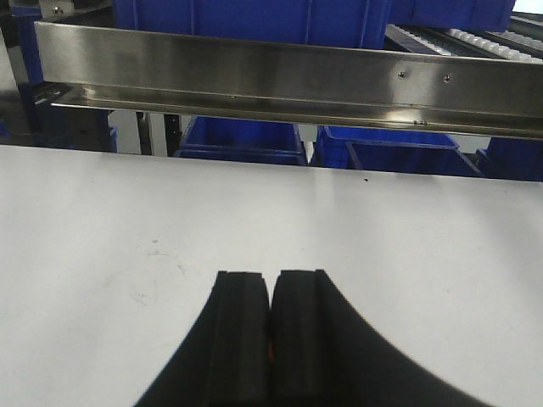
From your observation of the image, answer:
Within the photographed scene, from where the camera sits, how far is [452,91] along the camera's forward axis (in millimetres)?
525

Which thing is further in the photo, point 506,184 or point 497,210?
point 506,184

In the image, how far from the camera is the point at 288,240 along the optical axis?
480 mm

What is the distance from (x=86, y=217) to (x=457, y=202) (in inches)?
18.36

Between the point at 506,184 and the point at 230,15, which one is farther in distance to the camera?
the point at 506,184

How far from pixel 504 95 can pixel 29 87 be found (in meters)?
0.683

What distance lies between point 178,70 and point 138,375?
1.115ft

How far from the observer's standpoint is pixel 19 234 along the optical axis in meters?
0.459

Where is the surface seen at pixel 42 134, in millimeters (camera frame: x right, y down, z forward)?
(-386, -96, 716)

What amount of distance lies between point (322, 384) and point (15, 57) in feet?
2.302

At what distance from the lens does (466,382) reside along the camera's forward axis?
0.362 metres

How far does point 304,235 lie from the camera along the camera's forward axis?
0.487m

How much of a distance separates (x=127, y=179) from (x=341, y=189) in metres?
0.282

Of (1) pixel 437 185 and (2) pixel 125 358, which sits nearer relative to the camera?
(2) pixel 125 358

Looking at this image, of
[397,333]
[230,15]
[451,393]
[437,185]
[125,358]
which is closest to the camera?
[451,393]

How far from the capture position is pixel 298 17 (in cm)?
49.3

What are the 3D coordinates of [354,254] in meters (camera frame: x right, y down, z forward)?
(0.093, 0.071, 0.469)

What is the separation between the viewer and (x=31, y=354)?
0.352 metres

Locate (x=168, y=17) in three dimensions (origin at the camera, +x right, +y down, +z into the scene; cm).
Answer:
(-12.0, -20.3, 49.3)

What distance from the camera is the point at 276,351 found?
0.086 metres

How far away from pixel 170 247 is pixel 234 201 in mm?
107

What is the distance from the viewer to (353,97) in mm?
527

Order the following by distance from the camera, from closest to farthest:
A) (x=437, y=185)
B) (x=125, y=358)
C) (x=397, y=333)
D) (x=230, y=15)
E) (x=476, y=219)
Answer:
(x=125, y=358) → (x=397, y=333) → (x=230, y=15) → (x=476, y=219) → (x=437, y=185)
